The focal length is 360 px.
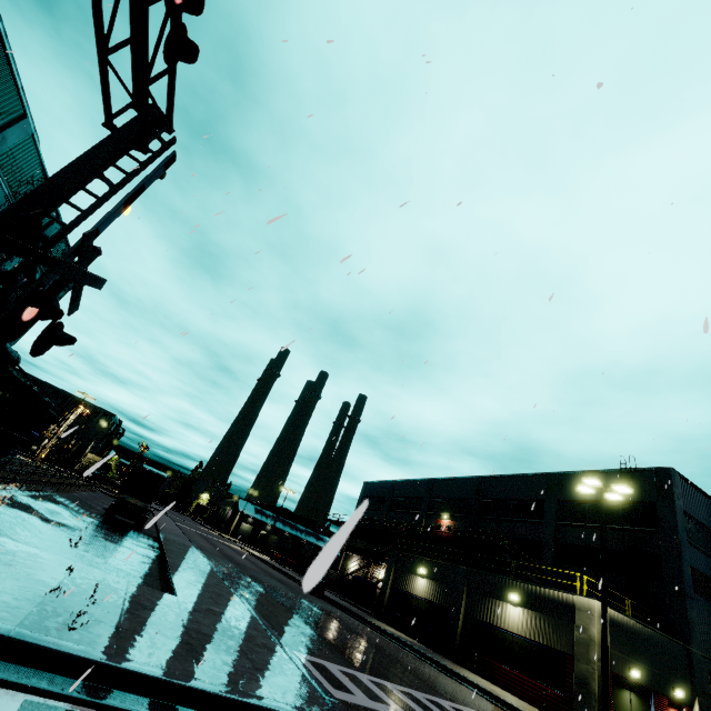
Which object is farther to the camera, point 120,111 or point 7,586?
point 120,111

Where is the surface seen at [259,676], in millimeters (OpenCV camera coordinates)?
(-1689, 5635, 6250)

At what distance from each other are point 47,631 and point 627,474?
32.2 metres

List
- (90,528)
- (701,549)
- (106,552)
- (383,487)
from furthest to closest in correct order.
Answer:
(383,487), (701,549), (90,528), (106,552)

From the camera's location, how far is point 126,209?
6.65 m

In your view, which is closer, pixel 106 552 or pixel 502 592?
pixel 106 552

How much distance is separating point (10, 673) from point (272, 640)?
251 inches

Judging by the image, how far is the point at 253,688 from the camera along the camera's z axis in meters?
5.65

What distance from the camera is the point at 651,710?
16.3m

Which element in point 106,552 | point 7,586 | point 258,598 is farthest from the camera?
point 258,598

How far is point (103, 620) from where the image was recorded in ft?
19.1

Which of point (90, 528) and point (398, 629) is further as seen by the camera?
point (398, 629)

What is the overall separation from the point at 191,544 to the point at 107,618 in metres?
21.9

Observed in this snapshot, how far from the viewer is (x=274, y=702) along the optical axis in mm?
5379

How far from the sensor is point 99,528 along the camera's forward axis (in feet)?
61.4

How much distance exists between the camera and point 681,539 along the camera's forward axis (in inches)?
848

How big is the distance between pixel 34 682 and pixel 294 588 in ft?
92.9

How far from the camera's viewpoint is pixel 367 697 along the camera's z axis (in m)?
8.62

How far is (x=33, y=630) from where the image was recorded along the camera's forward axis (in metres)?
4.61

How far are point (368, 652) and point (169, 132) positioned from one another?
1883cm

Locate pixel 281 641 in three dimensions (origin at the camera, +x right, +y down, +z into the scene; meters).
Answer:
(-1.88, 7.28, 9.05)

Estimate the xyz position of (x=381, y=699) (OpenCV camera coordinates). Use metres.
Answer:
(0.66, 8.63, 8.92)

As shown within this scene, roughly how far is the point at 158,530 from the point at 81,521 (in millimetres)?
8223
